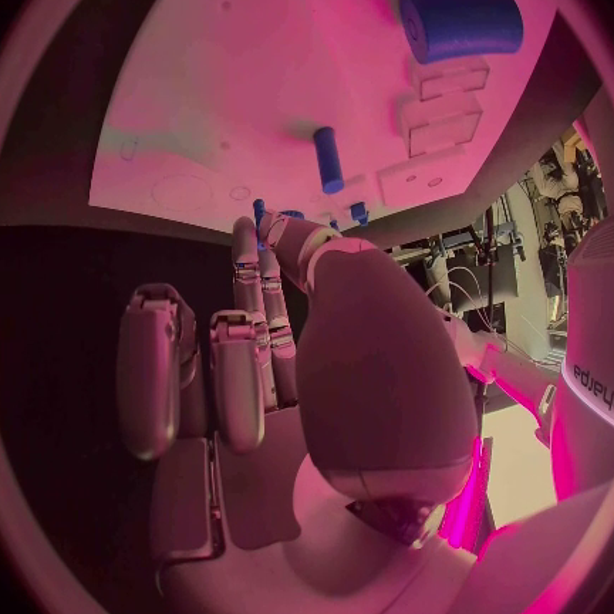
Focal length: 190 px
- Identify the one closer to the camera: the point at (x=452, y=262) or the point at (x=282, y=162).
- the point at (x=282, y=162)
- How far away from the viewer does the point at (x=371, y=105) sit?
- 0.108 meters
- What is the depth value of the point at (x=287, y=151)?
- 0.146 meters
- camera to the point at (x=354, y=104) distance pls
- 0.106 meters
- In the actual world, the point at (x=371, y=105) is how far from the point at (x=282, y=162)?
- 0.090 meters
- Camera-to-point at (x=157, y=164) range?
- 0.111 meters
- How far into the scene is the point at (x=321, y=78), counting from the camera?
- 0.086 meters
